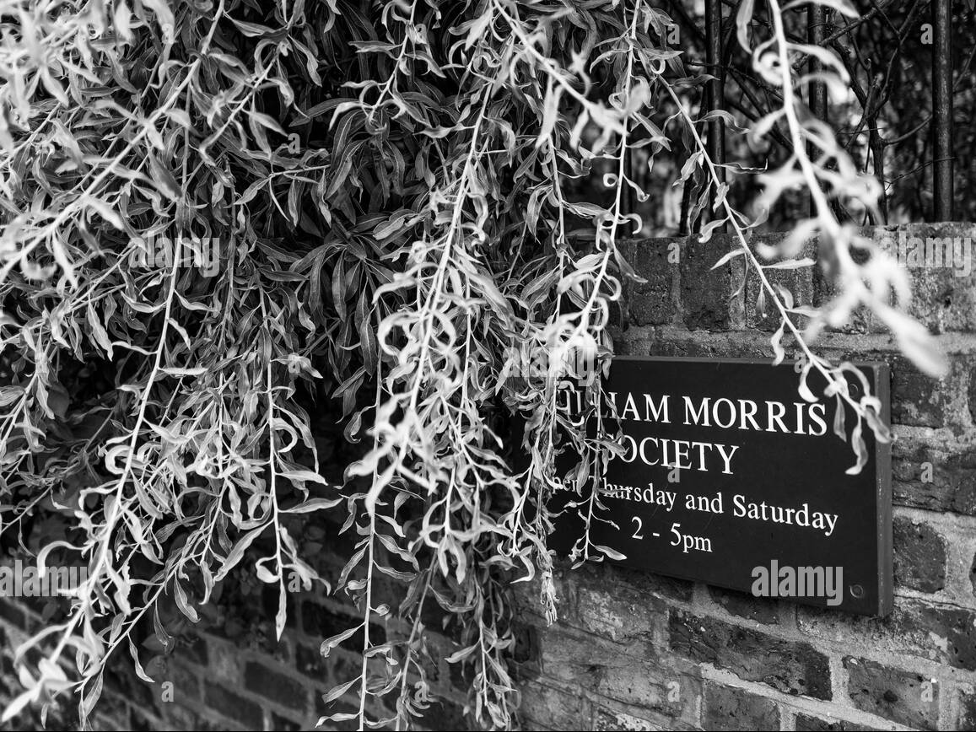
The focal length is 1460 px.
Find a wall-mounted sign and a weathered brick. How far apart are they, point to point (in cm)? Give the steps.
Wall-mounted sign: at (742, 485), depth ≈ 137.4 cm
Weathered brick: at (920, 632), depth ≈ 130.2 cm
Difference across the image ≈ 19.5 cm
Depth difference = 137.4 − 130.2 = 7.2 cm
Straight-line distance = √(difference across the image² + depth difference²) = √(19.5² + 7.2²) = 20.8 cm
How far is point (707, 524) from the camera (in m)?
1.408
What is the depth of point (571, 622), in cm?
160.2
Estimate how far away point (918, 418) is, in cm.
129.1
